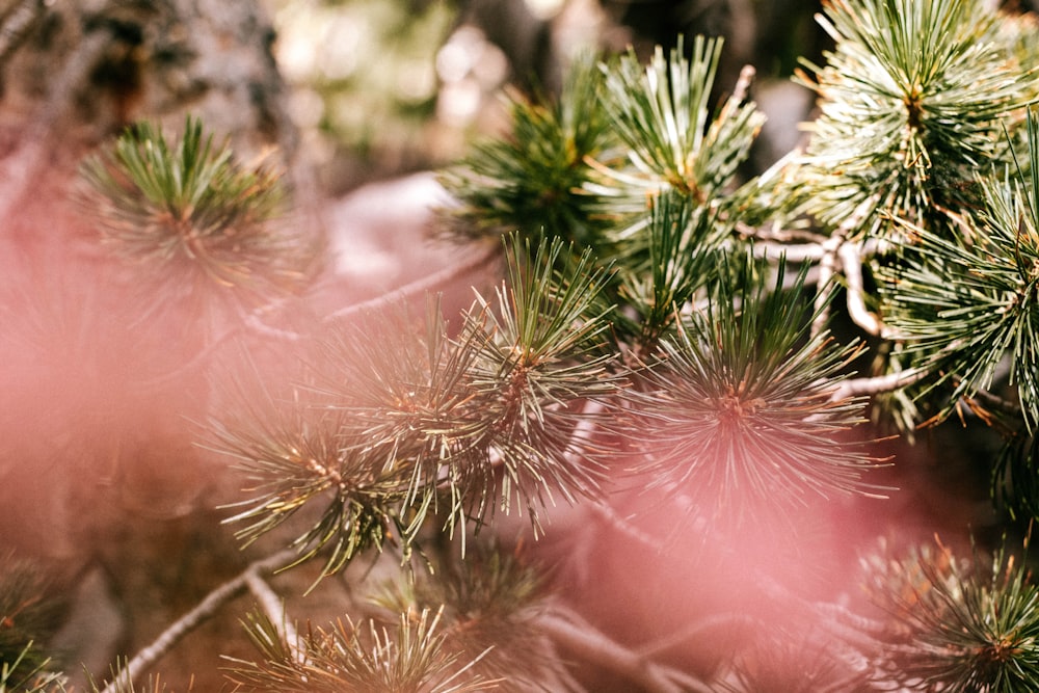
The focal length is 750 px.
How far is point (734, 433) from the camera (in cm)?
29.3
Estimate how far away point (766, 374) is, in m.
0.289
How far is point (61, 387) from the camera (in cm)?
39.0
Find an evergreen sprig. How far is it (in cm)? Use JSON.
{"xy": [437, 419], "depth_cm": 30.1}
